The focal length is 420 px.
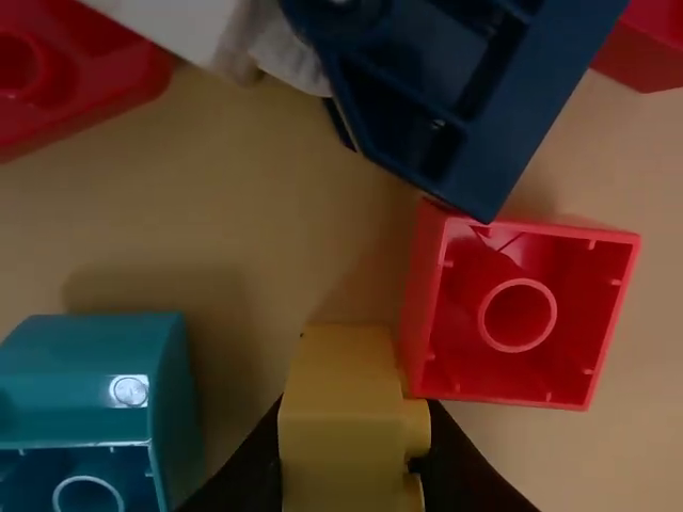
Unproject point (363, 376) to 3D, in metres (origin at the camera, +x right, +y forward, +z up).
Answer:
(0.002, 0.072, -0.020)

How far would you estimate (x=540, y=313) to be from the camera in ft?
0.23

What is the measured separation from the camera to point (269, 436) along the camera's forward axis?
72 mm

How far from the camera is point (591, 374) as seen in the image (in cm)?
6.9

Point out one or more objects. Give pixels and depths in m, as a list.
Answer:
- red square block (523,309): 0.074 m
- small yellow plastic block (345,367): 0.075 m

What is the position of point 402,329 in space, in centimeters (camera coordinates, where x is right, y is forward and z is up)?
(1.1, 8.5, -1.4)

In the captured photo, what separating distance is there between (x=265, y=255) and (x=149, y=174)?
0.03 m

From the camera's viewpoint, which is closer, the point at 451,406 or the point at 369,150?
the point at 369,150

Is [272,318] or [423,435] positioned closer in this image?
[423,435]

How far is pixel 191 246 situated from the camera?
0.09 metres

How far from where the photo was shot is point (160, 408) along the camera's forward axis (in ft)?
0.25

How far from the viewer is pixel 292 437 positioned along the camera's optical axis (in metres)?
0.06

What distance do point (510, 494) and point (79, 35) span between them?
3.34 inches

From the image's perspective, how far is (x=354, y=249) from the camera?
0.287 ft

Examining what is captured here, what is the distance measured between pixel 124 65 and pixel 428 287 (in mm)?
57

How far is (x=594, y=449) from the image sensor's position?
3.90 inches
